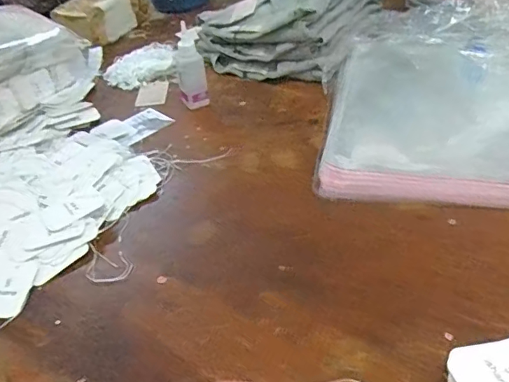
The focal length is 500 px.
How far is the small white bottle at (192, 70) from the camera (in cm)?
77.7
